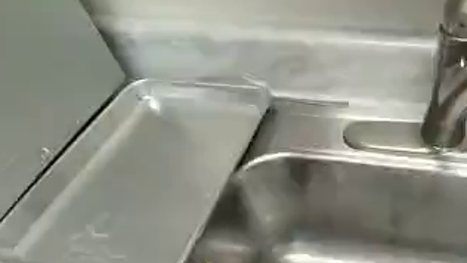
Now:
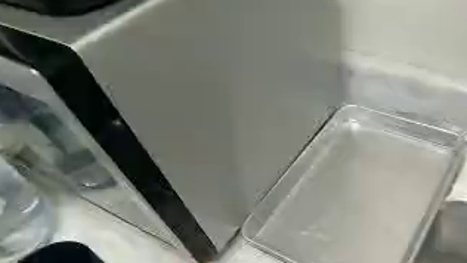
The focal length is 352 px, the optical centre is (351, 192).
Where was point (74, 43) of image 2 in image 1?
out of view
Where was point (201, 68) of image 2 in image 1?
out of view
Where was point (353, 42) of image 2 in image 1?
[120, 4]
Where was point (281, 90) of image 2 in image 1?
out of view
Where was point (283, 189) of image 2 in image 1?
[47, 190]
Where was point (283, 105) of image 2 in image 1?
out of view
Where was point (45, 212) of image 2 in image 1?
out of view
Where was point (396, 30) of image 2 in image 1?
out of view
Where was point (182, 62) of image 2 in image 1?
out of view
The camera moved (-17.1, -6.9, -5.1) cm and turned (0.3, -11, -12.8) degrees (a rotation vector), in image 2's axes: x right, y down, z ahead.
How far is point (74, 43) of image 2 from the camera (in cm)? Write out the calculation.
In image 1: out of view, so can't triangulate
Depth by eye ≈ 23.8 cm
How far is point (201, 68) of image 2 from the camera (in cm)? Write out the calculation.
In image 1: out of view, so can't triangulate
Depth by eye ≈ 33.5 cm
